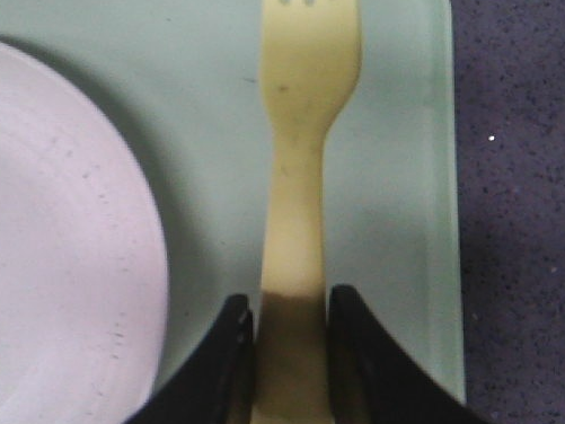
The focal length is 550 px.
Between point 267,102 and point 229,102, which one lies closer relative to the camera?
point 267,102

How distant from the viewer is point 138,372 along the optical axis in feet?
0.634

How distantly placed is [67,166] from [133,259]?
0.044 meters

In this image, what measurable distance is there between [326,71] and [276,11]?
0.020 meters

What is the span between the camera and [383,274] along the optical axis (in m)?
0.216

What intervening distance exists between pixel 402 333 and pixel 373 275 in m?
0.024

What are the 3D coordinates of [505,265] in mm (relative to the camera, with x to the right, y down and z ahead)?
(90, 21, 222)

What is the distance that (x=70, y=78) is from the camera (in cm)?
22.0

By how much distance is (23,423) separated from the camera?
0.200 m

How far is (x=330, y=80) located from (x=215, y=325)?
2.41 inches

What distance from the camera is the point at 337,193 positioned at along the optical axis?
0.720ft

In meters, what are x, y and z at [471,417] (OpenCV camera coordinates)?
(0.024, 0.026, 0.072)

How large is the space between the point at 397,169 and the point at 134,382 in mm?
126

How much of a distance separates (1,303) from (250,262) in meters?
0.091

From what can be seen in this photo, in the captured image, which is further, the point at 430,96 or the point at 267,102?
the point at 430,96

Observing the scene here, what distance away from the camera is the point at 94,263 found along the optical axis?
21.1 centimetres

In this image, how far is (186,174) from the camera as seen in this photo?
0.217 metres

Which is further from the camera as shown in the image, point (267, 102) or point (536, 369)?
point (536, 369)

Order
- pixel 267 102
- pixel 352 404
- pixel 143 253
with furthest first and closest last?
pixel 143 253 > pixel 267 102 > pixel 352 404

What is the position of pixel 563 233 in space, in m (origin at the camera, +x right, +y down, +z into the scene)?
(0.114, 0.009, 0.225)

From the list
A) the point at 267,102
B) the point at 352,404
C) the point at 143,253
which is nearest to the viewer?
the point at 352,404

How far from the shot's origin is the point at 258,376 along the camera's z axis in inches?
4.33

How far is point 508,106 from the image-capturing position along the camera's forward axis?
0.762 ft
